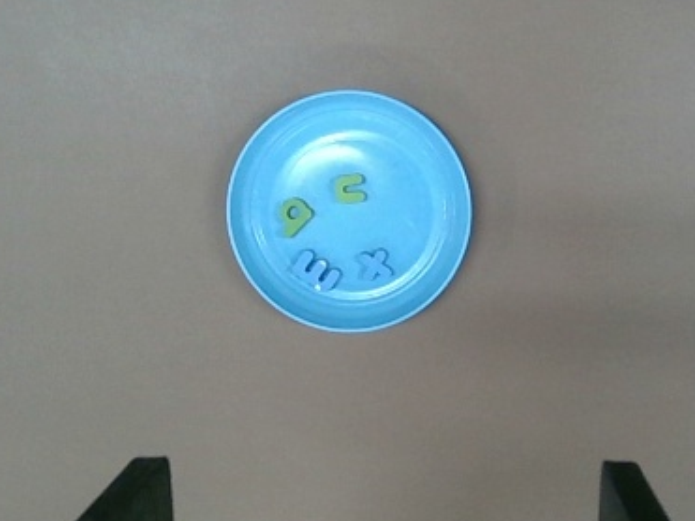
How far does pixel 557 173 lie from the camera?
602mm

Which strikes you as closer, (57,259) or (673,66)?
(673,66)

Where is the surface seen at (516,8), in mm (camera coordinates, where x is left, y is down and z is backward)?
(-139, -209, -580)

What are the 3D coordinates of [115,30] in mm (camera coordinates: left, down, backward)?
(188, -188, -608)

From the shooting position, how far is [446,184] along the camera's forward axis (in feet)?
1.964

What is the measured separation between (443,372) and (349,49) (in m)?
0.288

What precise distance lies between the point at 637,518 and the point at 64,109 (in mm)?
599

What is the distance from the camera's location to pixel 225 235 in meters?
0.633

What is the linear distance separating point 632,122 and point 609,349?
0.200 m

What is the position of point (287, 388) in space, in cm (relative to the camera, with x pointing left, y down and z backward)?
(5.1, 11.2, -65.4)

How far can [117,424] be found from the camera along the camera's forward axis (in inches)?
26.42

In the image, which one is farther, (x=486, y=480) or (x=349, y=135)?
(x=486, y=480)

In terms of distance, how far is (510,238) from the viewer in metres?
0.615

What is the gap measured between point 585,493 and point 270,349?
1.031ft

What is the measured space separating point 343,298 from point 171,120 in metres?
0.206

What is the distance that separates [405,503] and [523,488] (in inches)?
4.26

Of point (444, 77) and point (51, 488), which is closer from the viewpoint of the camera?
point (444, 77)

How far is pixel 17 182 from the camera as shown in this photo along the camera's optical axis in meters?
0.637

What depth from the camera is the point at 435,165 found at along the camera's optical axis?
0.599 metres

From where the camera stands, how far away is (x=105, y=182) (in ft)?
2.073

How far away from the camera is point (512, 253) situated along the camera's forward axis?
2.025 feet
